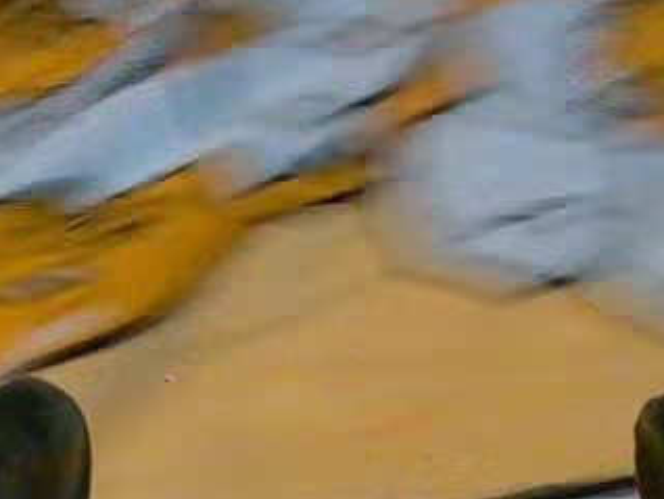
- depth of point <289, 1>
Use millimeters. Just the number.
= 525
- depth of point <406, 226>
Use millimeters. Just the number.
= 329
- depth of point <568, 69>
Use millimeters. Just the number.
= 452
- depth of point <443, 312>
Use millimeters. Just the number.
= 287
